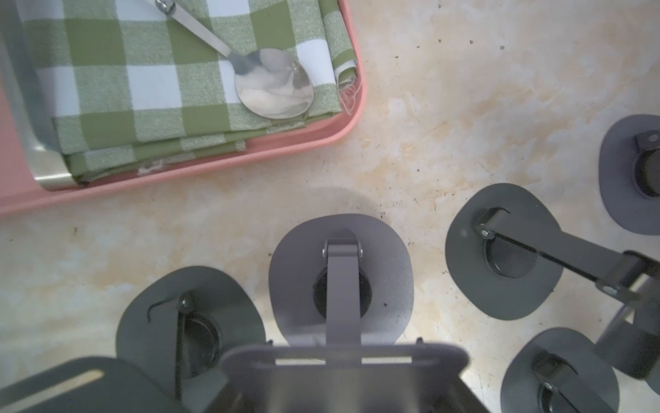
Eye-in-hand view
The distance between the camera and the surface at (x=121, y=133) comes out to 12.3 centimetres.
The camera is separated from the surface at (x=342, y=144) by 15.0 centimetres.
The camera depth at the surface at (x=248, y=129) is 13.3 centimetres.
Straight-line distance, the surface at (x=342, y=144) to the surface at (x=469, y=297): 12.5 centimetres.
The distance between the camera and the surface at (x=469, y=297) comes out to 15.3 centimetres.
The surface at (x=524, y=19) lies at roughly 16.7 centimetres from the camera.
From the surface at (x=218, y=122) to the surface at (x=121, y=133) it is 4.9 centimetres.
